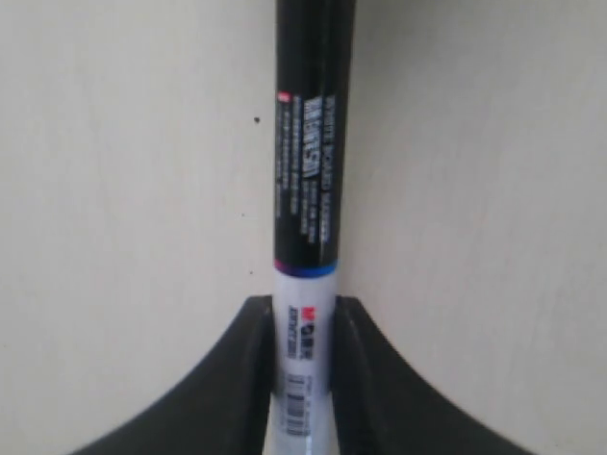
The picture puts the marker at (306, 181) at a depth of 0.085 m.
The picture puts the spot at (310, 206) at a depth of 0.087 m.
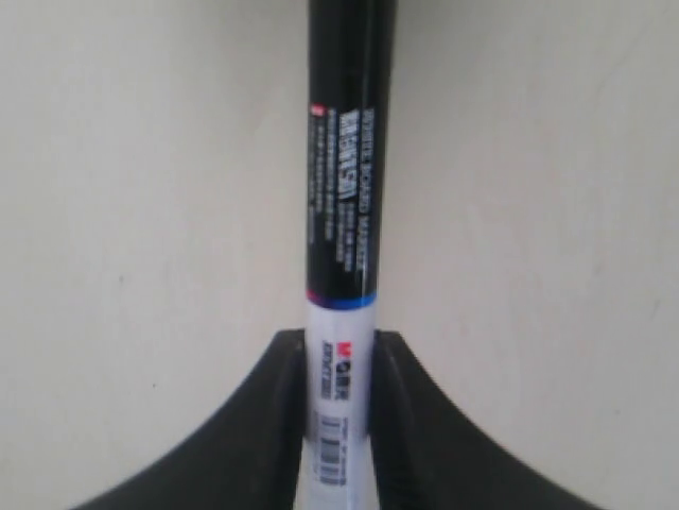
The picture puts the marker at (345, 202) at a depth of 0.085 m.
The picture puts the spot at (629, 138) at a depth of 0.113 m.
